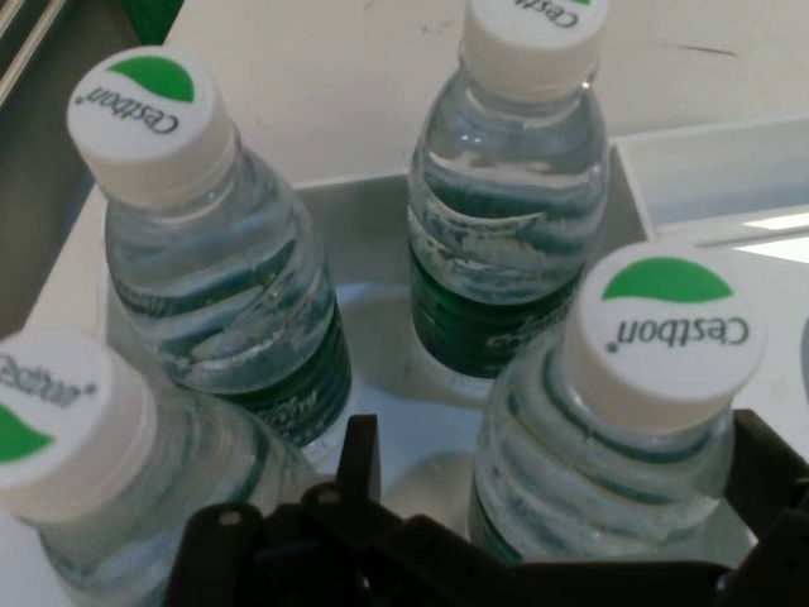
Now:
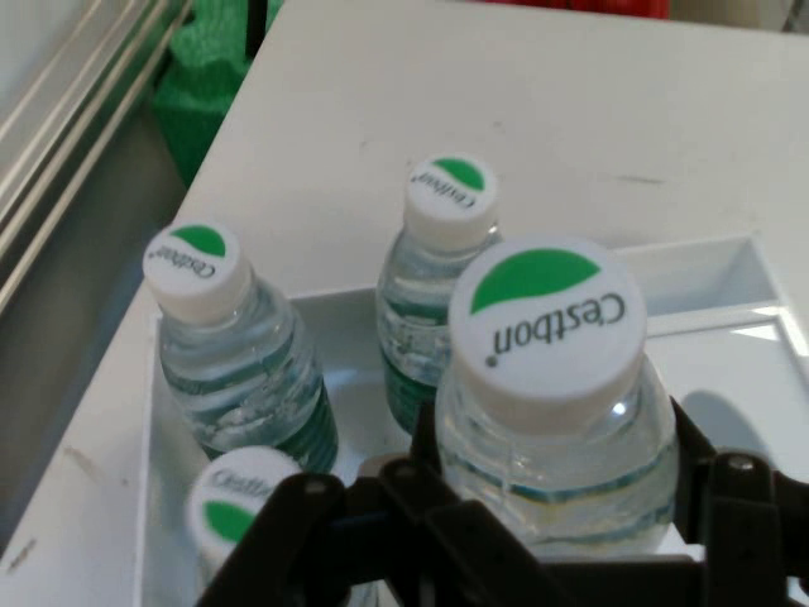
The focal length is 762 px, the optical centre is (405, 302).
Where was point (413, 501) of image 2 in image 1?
on the gripper
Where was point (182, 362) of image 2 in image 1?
[137, 269]
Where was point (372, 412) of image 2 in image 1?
[388, 336]
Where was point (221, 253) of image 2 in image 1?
[188, 97]
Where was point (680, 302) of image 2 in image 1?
[776, 197]
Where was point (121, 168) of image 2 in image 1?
[78, 54]
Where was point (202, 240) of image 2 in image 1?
[158, 78]
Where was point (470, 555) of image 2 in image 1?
on the gripper
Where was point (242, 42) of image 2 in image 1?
out of view
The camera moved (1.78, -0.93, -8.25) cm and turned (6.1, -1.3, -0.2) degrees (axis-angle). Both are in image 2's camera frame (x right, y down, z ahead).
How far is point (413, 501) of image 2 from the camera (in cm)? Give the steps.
Match in image 1: it moves with the camera, so can't triangulate
Estimated depth ≈ 12.4 cm
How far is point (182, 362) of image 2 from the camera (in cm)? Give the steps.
Match in image 1: (137, 269)
Lens distortion: small
With the camera's turn undone = (137, 269) rotated by (-6.1, 1.3, 0.2) degrees = (156, 349)
Disparity in x = 156 - 182 = -26 px
Pixels from centre = 156 - 405 = -249 px
Depth = (focal length · move right - pixels from centre · move ahead) / disparity = (762 · 1.78 - (-249) · (-8.25)) / (-26) = (1356.36 - 2054.25) / (-26) = -697.89 / (-26) = 26.8 cm
